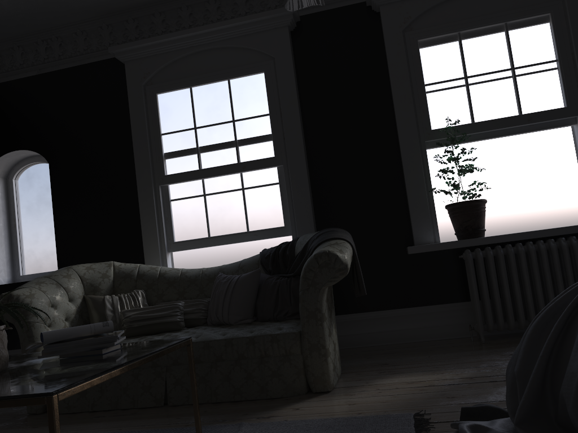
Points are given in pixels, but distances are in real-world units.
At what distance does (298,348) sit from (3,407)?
2.09m

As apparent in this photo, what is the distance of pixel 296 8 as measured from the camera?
1.97m

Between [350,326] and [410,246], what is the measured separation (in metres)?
1.01

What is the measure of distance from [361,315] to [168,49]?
344 centimetres

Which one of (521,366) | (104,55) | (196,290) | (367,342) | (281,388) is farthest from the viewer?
(104,55)

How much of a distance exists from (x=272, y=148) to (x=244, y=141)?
0.32m

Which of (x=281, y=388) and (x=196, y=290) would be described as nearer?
(x=281, y=388)

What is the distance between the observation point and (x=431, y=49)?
16.0 ft

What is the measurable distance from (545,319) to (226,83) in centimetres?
404

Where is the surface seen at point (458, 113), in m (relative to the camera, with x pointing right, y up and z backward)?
(1.62, 1.09, -4.80)

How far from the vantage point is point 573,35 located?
15.0ft

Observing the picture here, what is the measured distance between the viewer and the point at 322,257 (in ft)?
11.0

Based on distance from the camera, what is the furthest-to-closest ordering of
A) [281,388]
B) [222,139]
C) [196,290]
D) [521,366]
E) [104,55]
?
[104,55] → [222,139] → [196,290] → [281,388] → [521,366]

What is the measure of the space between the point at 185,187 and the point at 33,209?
2189 mm

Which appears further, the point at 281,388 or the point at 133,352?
the point at 281,388

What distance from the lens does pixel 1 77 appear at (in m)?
5.94

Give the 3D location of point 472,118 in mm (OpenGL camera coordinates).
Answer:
(1743, 1033, -4763)

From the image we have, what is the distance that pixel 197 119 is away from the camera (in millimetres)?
5325

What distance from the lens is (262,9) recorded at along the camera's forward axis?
5.29 m

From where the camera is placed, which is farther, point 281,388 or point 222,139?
point 222,139

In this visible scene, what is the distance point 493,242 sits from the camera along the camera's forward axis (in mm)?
4467

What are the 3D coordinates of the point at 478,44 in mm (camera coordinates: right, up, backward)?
(1815, 1744, -4798)

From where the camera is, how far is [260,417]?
2957 mm
